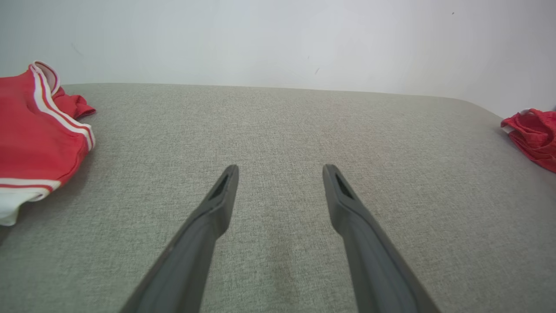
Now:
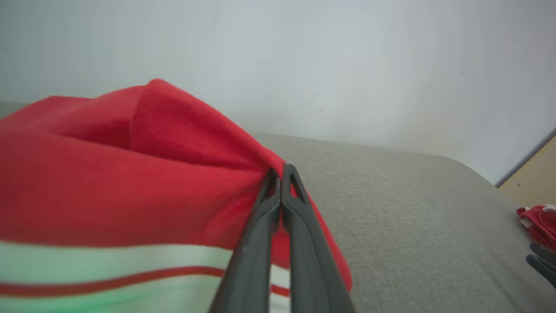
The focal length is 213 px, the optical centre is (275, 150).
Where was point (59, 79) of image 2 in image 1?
[137, 77]
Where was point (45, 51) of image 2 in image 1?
[126, 58]
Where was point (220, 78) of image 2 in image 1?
[244, 59]
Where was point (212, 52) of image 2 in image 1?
[234, 39]
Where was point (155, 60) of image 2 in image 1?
[196, 52]
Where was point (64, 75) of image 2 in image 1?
[139, 74]
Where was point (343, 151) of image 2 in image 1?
[343, 94]
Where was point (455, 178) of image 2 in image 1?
[465, 110]
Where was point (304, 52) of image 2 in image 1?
[307, 25]
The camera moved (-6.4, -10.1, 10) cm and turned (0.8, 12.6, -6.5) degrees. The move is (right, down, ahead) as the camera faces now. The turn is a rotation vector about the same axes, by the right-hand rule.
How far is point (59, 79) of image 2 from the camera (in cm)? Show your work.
Match in image 1: (137, 77)
Lens distortion: too large to triangulate
Depth ≈ 34.0 cm
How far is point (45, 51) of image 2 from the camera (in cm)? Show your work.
Match in image 1: (126, 58)
Lens distortion: too large to triangulate
Depth ≈ 31.1 cm
